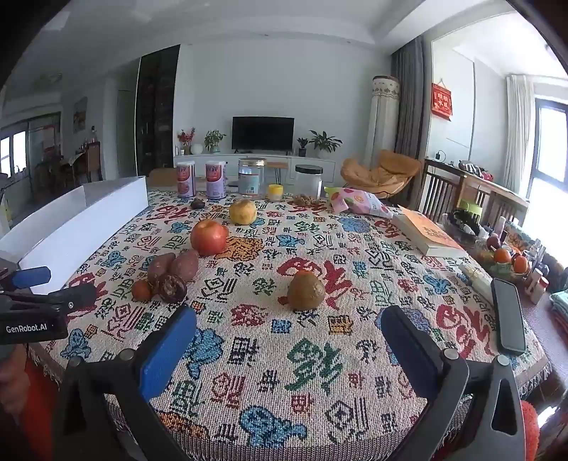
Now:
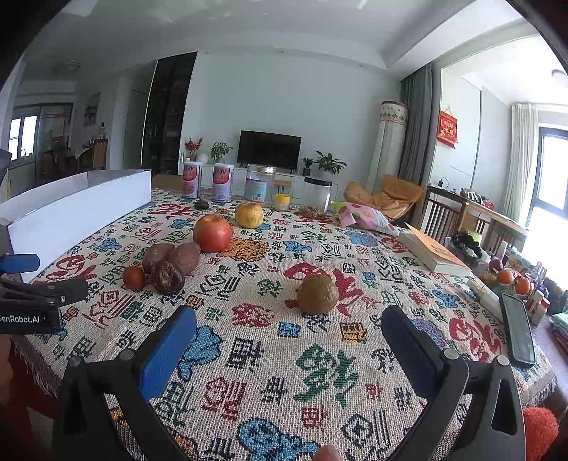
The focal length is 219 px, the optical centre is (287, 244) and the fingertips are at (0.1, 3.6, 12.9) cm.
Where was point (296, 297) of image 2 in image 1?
[288, 294]
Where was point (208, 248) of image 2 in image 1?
[206, 252]
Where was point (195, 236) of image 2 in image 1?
[193, 243]
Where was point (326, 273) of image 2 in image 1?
[317, 267]
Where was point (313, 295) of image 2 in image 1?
[299, 295]
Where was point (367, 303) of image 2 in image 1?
[355, 294]
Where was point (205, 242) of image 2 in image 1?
[202, 248]
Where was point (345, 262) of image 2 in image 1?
[335, 253]
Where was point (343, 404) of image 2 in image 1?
[327, 392]
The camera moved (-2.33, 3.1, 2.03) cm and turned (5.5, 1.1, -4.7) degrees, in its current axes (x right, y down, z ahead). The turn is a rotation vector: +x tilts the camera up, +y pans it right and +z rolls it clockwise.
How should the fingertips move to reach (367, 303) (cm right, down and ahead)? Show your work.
Match in image 1: (355, 294)
Lens distortion: too large to triangulate
Estimated depth ≈ 28.7 cm
Right of the camera ≈ 11.3 cm
Down from the camera ≈ 8.4 cm
From the fingertips = (right, down, depth) − fingertips = (11.3, 8.4, 28.7) − (0.1, 3.6, 12.9) = (11.2, 4.8, 15.8) cm
Would the fingertips close on that exact spot? no
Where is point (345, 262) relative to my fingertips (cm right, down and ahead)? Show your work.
Match in image 1: (335, 253)
Lens distortion: small
Corrected for the turn = (335, 253) rotated by (-5.5, -1.1, 4.7) degrees = (329, 278)
Disparity in x = 329 − 345 = -16 px
Pixels from centre = 329 − 287 = 42 px
Depth = (focal length × move right − pixels from centre × move ahead) ÷ disparity = (219 × (-2.33) − 42 × 2.03) ÷ (-16) = (-510.27 − 85.26) ÷ (-16) = -595.53 ÷ (-16) = 37.2 cm
Right of the camera ≈ 10.1 cm
Down from the camera ≈ 3.2 cm
From the fingertips = (right, down, depth) − fingertips = (10.1, 3.2, 37.2) − (0.1, 3.6, 12.9) = (10.0, -0.4, 24.3) cm
Would the fingertips close on that exact spot? no
